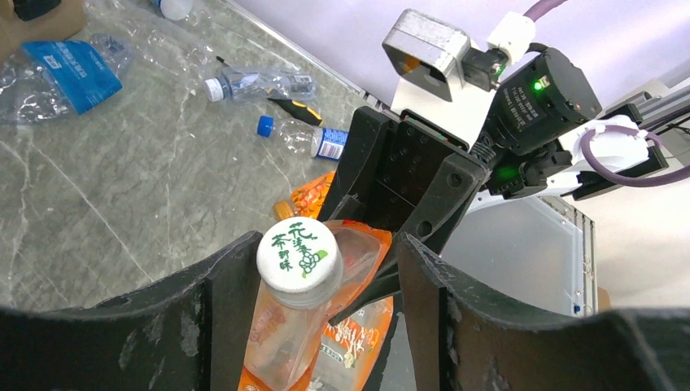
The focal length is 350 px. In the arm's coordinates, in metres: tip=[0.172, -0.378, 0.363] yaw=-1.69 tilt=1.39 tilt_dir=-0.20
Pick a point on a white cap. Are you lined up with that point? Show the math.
White cap: pixel (298, 252)
Where the gripper would land if it went straight down: (215, 330)
Error right in the image ≈ -0.017 m (measured in the arm's xy plane; from this camera angle, the point appears right of the landing spot)
Error up in the image ≈ -0.012 m (measured in the arm's xy plane; from this camera angle, the point appears above the landing spot)
Image right, in the arm's axes = (cos(yaw), sin(yaw)) = (cos(-1.69), sin(-1.69)) = (-0.119, -0.993)
Image up, in the arm's axes = (-sin(yaw), cos(yaw)) = (0.993, -0.119)
Move = error right * image right + error up * image up = -0.017 * (-0.119, -0.993) + (-0.012) * (0.993, -0.119) = (-0.010, 0.018) m
New position = tip + move = (0.172, -0.378) + (-0.010, 0.018) = (0.162, -0.360) m
Distance to move = sqrt((-0.010)^2 + 0.018^2) = 0.021 m
Lined up (within 0.02 m)? 0.021 >= 0.02, so no
